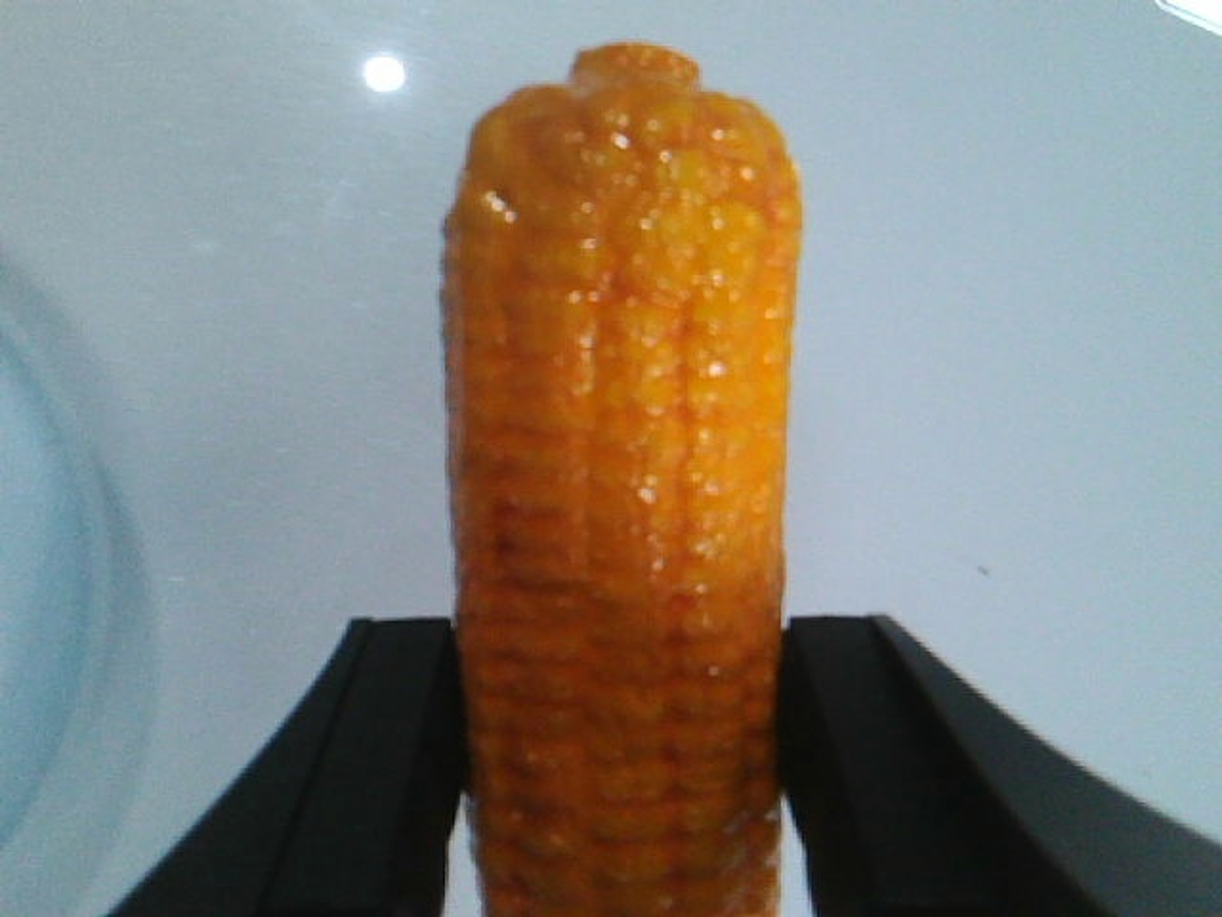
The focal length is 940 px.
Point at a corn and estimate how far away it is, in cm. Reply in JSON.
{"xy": [625, 220], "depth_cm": 9.2}
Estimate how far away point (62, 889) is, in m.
0.200
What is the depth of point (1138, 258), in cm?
26.9
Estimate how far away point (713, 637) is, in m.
0.099
